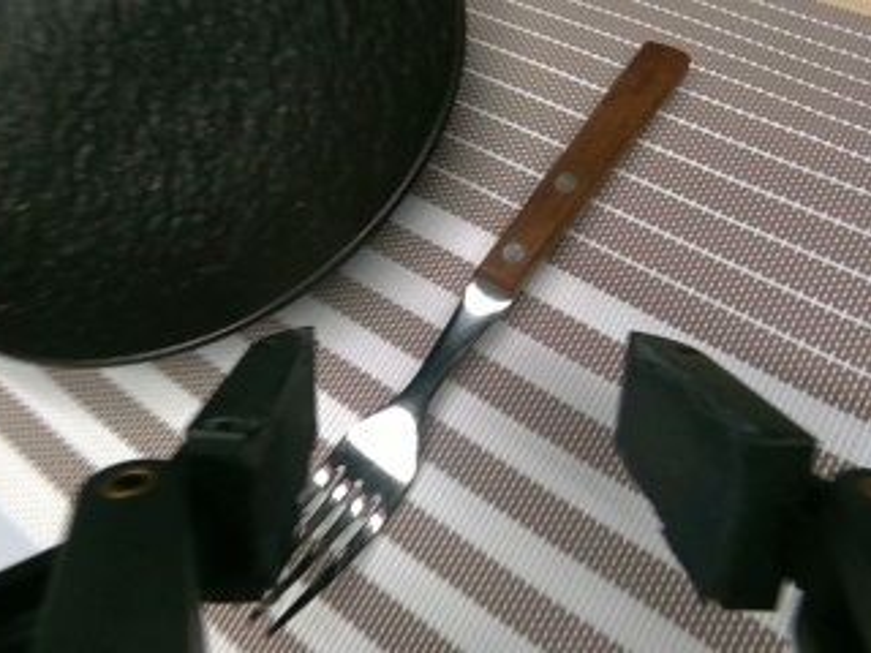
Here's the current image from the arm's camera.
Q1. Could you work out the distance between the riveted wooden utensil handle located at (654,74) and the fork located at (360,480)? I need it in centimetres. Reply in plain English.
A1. The real-world distance between the riveted wooden utensil handle located at (654,74) and the fork located at (360,480) is approximately 15.1 centimetres.

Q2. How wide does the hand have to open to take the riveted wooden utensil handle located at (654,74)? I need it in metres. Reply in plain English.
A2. The riveted wooden utensil handle located at (654,74) has a width of 0.015 metres.

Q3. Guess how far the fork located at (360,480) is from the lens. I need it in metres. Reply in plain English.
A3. The fork located at (360,480) lies at roughly 0.165 metres from the camera.

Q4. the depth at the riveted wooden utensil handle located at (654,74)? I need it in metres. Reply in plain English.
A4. The riveted wooden utensil handle located at (654,74) is at a depth of 0.182 metres.

